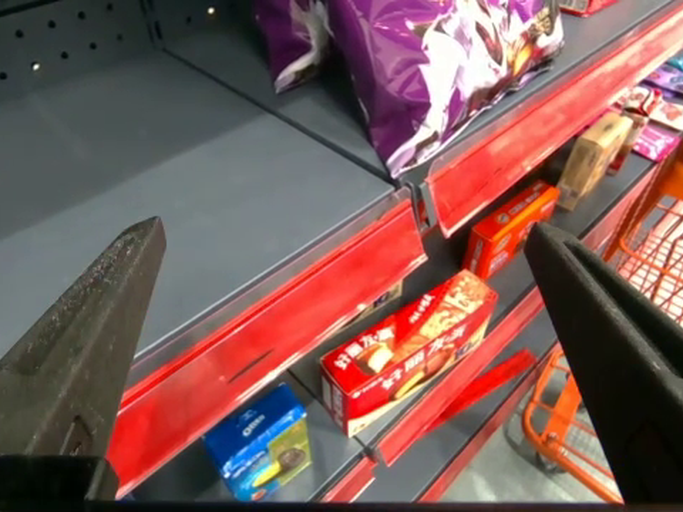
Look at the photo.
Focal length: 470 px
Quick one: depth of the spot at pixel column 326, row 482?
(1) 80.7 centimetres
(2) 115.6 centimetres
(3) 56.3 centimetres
3
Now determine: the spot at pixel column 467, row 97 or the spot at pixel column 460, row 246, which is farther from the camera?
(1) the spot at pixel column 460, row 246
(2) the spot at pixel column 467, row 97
1
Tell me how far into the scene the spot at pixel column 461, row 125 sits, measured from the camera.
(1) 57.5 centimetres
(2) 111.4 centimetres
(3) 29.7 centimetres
3
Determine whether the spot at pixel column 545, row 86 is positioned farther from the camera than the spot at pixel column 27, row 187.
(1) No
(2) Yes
2
